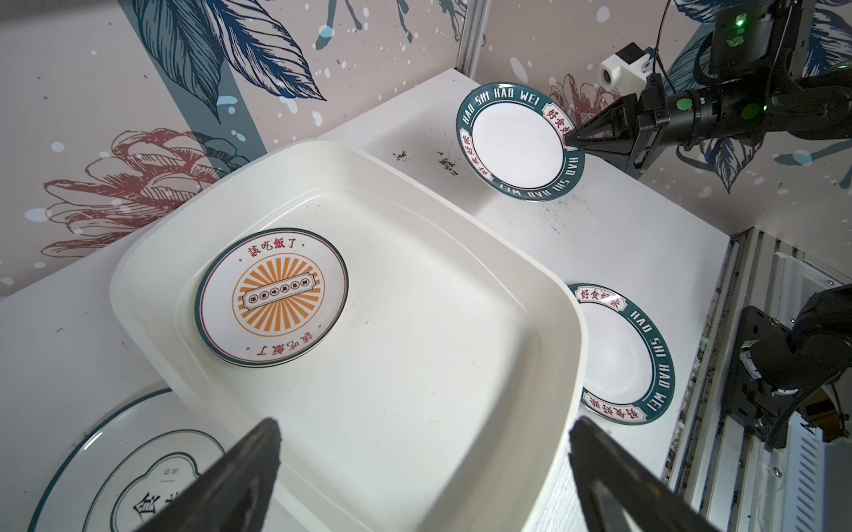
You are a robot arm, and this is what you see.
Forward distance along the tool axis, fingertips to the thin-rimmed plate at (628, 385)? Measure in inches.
8.6 in ahead.

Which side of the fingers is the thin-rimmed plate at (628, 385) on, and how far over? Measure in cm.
Just about 27.4 cm right.

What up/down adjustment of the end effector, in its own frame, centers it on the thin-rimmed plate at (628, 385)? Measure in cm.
You'd move 22.8 cm down.

